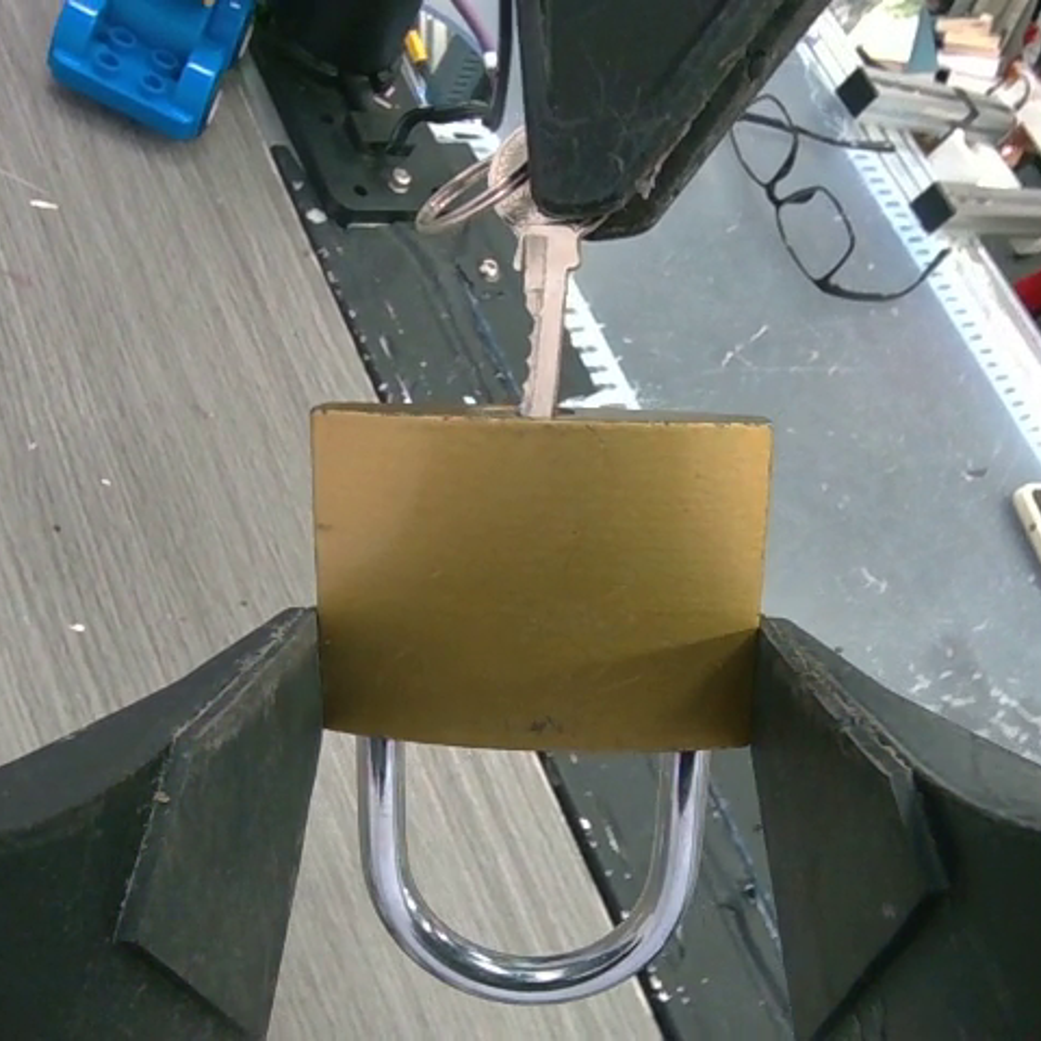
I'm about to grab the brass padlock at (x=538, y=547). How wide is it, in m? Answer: about 0.064 m
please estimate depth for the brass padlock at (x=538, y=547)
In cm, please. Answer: about 13.2 cm
